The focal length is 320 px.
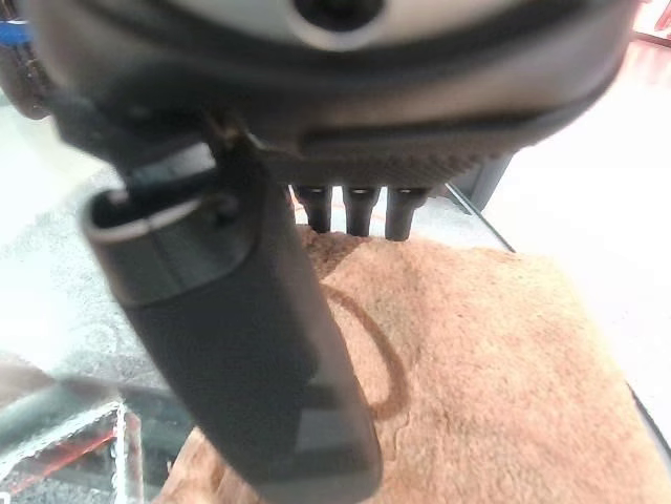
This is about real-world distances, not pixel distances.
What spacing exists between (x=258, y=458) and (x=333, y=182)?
71 millimetres

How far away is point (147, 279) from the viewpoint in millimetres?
54

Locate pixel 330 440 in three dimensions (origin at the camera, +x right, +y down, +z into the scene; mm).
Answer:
(-1, 47, 84)

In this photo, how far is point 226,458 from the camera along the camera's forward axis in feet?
0.24

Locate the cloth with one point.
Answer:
(493, 368)

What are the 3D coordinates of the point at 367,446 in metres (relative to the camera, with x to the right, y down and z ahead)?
(0.010, 0.057, 0.098)

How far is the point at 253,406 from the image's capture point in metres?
0.07

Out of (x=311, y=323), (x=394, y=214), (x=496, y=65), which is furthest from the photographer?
(x=394, y=214)

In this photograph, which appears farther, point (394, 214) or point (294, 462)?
point (394, 214)

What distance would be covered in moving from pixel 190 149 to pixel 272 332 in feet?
0.12

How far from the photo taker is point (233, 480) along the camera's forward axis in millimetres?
113

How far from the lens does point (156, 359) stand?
61 mm

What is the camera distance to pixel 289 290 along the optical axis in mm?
66

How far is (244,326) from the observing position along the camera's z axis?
6.2 centimetres

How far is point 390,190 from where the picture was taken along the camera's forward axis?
0.12m

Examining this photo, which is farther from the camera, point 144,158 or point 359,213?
point 359,213
